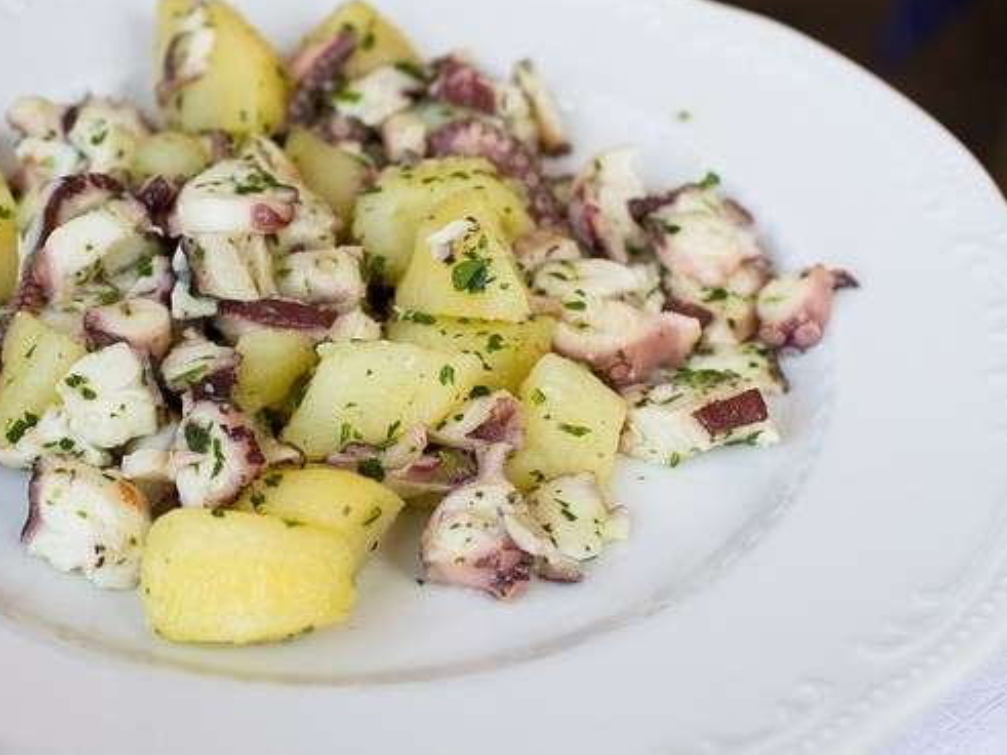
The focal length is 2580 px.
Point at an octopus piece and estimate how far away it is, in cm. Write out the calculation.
Pixel: (694, 415)
Opposite edges: (624, 427), (766, 407)
Apparent size = sqrt((766 - 624)^2 + (427 - 407)^2) = 143 px
Real size ≈ 2.6 cm
Depth = focal length * real size / apparent size = 2580 * 2.6 / 143 = 46.9 cm
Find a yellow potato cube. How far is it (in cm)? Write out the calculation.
Pixel: (243, 577)
Opposite edges: (142, 573), (351, 581)
Apparent size = sqrt((351 - 142)^2 + (581 - 573)^2) = 209 px
Real size ≈ 3.4 cm
Depth = focal length * real size / apparent size = 2580 * 3.4 / 209 = 42.0 cm
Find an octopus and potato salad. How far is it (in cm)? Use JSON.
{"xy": [323, 321], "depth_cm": 46.1}
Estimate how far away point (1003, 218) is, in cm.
48.9
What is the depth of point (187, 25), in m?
0.532
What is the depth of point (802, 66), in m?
0.544
